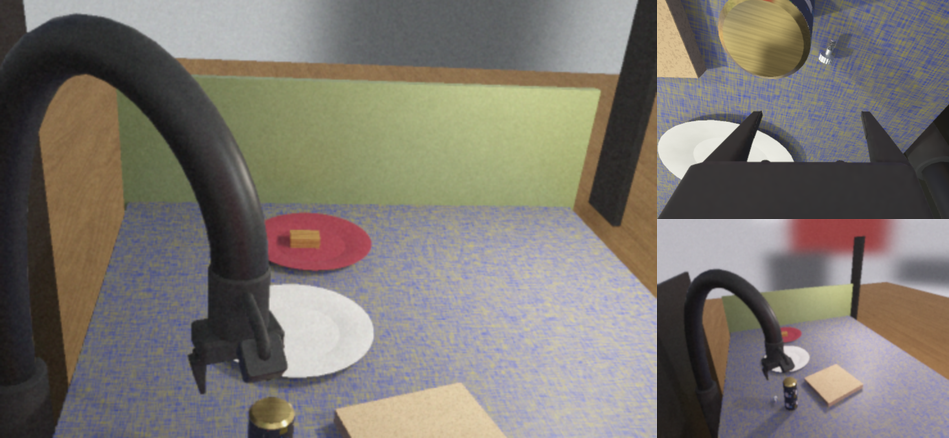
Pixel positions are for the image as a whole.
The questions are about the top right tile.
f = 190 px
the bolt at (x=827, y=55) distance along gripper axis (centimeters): 11.9
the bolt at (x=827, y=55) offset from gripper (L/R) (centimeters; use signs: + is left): -1.3
